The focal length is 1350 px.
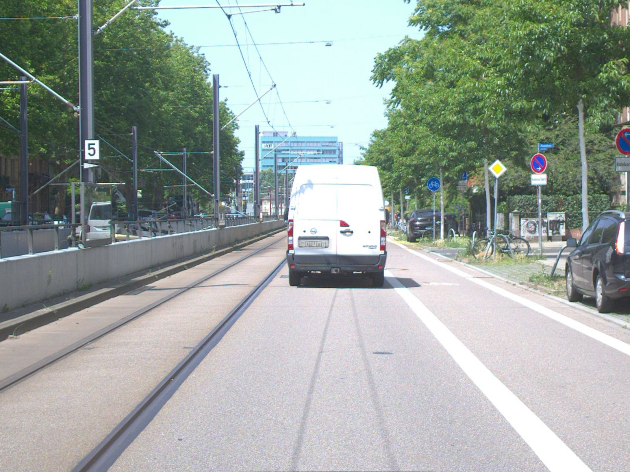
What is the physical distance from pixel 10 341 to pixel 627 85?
46.8 ft

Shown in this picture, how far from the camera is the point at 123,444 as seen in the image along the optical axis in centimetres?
911

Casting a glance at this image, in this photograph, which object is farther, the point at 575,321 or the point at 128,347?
the point at 575,321

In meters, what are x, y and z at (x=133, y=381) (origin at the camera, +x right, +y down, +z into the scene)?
(-1.64, 1.31, 12.25)

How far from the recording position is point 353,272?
2655cm

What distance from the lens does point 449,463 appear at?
838 centimetres

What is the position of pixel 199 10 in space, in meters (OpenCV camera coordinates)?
(-2.17, -4.24, 25.50)

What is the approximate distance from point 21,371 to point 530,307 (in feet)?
36.3

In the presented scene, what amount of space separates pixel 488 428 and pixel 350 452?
1.39 metres

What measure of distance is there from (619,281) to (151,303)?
7.83 meters

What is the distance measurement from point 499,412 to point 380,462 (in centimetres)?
231

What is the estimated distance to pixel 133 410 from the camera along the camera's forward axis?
34.1 ft

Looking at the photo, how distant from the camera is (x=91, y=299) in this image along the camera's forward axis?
855 inches

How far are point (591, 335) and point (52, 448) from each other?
9877 mm

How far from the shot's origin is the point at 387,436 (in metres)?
9.36

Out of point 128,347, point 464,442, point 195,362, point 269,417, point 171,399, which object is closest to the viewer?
point 464,442

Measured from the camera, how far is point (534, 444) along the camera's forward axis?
9.14m

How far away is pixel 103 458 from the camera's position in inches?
332

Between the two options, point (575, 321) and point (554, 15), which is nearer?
point (575, 321)

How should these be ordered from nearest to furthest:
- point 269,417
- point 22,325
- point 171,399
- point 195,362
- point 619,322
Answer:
1. point 269,417
2. point 171,399
3. point 195,362
4. point 22,325
5. point 619,322

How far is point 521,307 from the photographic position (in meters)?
22.1

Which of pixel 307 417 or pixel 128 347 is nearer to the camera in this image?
pixel 307 417

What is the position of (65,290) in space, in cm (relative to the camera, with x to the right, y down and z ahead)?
(-401, 87, 2175)
